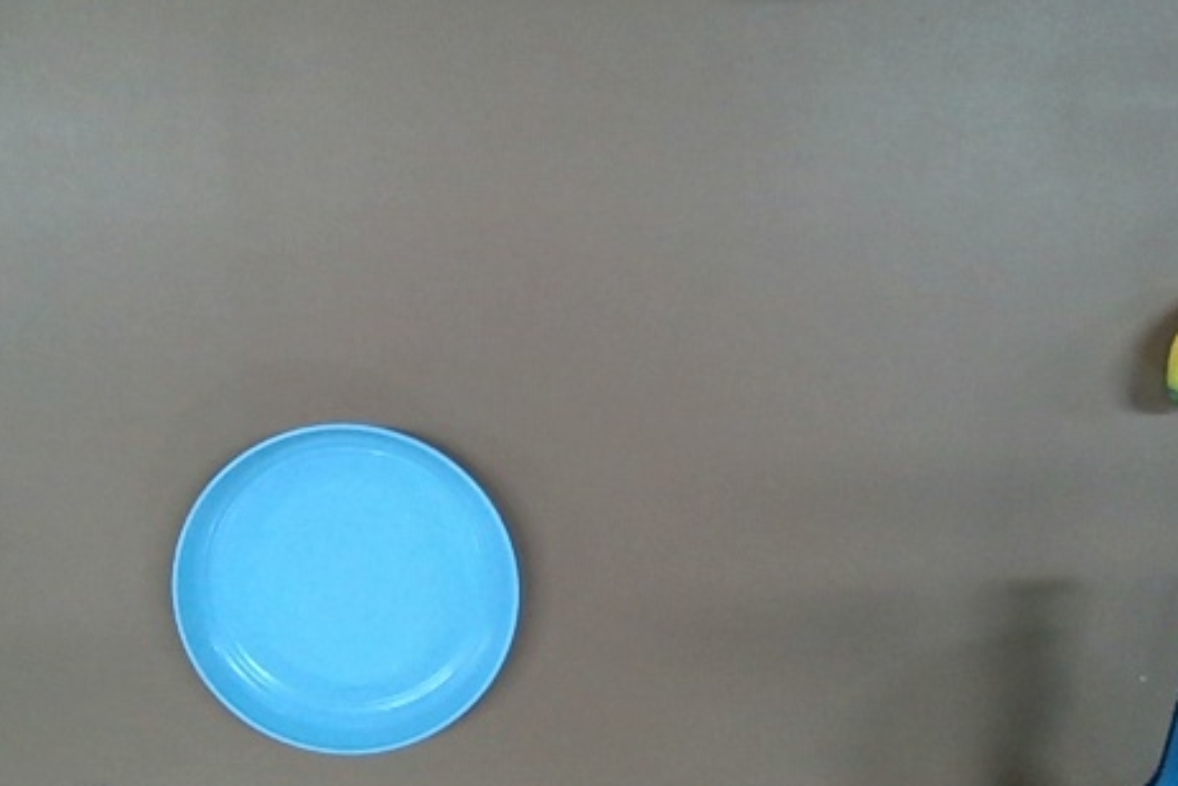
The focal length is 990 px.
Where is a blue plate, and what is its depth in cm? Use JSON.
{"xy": [344, 573], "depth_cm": 57.7}
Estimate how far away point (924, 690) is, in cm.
59.2
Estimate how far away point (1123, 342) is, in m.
0.55
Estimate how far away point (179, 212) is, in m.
0.55
